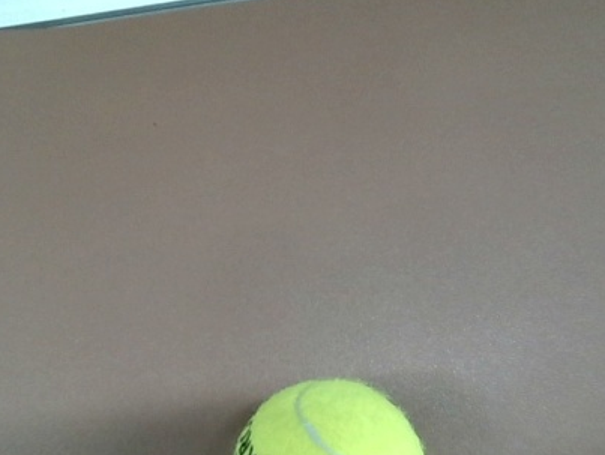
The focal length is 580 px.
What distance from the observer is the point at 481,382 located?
22.9 centimetres

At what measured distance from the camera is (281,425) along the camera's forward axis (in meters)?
0.183

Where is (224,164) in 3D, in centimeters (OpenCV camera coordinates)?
(-3.5, -2.8, 26.5)

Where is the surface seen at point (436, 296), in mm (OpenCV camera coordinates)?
(56, 29, 241)

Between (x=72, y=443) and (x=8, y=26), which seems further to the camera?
(x=8, y=26)

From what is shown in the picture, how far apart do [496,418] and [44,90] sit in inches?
9.85

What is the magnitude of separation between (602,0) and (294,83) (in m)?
0.150

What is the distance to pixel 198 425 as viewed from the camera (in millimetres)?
232

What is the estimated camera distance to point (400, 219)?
0.252 meters

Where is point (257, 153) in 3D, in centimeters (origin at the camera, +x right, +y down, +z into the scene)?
(-2.0, -3.2, 26.6)

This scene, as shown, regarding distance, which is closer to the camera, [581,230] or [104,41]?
[581,230]

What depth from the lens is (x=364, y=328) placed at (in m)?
0.239

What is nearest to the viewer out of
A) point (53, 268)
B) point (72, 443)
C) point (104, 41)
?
point (72, 443)

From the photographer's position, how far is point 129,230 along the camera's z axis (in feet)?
0.850

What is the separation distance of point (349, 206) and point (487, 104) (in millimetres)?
79

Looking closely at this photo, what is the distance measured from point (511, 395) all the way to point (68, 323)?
18.7 cm

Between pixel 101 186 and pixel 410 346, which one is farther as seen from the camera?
pixel 101 186

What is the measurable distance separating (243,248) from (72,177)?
0.282ft

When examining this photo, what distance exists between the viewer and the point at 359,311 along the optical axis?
9.48 inches

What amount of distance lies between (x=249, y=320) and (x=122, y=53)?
0.470 ft

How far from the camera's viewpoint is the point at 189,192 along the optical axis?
0.262m

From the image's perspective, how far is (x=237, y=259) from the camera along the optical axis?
0.252m

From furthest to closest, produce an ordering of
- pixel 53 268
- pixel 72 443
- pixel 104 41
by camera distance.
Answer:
pixel 104 41
pixel 53 268
pixel 72 443
